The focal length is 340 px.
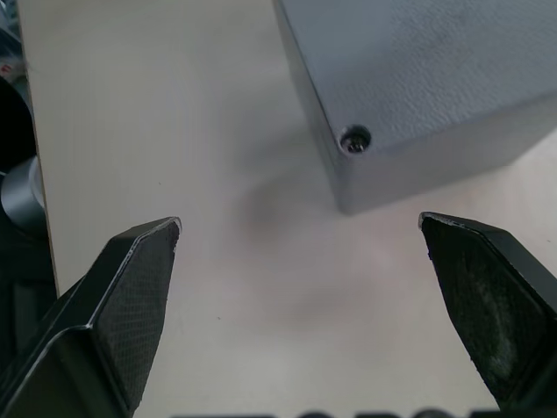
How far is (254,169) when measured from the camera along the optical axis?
0.172m

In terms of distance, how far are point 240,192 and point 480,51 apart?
112 mm

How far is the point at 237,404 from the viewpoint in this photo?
14.0cm

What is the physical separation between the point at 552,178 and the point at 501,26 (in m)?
0.083

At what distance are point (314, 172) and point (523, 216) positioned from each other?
0.091 m

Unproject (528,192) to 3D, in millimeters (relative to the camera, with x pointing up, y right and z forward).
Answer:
(7, 106, 144)

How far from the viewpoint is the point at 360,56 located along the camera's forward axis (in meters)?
0.100

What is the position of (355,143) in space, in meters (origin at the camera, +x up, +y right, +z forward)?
(0.018, 0.021, 0.095)

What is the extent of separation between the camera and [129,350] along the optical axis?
67mm

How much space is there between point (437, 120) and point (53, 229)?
204 mm

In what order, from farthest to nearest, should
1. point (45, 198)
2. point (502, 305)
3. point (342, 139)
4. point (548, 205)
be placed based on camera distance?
1. point (45, 198)
2. point (548, 205)
3. point (342, 139)
4. point (502, 305)

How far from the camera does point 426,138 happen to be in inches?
3.73

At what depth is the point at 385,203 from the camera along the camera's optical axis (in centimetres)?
14.5

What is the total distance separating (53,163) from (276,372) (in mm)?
181

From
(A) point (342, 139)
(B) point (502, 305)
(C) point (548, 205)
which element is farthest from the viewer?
(C) point (548, 205)

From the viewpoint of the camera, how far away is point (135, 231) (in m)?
0.085

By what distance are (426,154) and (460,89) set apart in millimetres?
22

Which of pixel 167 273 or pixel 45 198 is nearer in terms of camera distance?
pixel 167 273

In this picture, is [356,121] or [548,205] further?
[548,205]

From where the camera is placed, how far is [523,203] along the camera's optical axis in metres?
0.143

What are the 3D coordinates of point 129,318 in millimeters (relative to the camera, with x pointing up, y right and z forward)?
(-21, -29, 67)

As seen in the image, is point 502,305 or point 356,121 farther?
point 356,121

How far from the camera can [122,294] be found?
0.065 m
